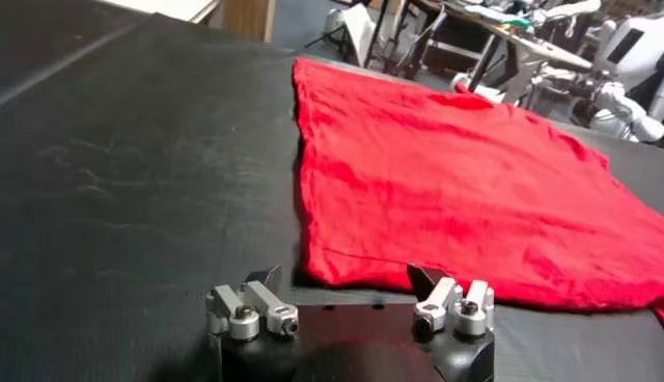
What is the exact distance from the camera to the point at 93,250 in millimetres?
198

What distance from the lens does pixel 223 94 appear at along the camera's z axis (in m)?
0.391

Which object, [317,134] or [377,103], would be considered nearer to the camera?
[317,134]

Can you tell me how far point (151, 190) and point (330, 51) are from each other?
3.284 m

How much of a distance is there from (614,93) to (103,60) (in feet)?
6.004

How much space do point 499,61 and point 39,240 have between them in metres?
3.314

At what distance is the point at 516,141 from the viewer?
51.4cm

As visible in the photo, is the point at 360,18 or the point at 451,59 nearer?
the point at 360,18

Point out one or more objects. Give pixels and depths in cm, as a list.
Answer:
- red T-shirt (467, 186): 37.4 cm

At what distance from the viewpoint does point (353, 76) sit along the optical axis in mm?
543

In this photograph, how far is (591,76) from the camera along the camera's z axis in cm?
150.0

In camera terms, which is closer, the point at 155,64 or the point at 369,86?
the point at 155,64

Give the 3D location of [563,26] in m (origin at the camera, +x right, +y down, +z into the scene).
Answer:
(1.680, -1.198, 2.447)

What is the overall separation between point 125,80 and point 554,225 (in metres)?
0.482

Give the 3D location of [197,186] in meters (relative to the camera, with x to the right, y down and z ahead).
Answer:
(-0.104, -0.004, 0.264)

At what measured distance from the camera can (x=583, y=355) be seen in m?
0.241

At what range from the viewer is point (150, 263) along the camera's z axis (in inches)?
7.95

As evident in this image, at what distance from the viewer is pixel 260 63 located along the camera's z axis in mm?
490
